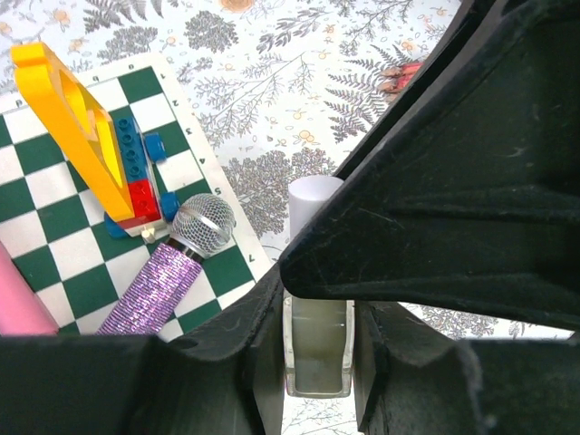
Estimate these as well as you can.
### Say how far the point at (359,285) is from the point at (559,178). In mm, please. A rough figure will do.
47 millimeters

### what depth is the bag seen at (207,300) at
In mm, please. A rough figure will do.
I don't see the bag anywhere in the frame.

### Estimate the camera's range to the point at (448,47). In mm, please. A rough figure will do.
89 millimeters

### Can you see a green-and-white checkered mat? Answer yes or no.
Yes

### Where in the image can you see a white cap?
(313,199)

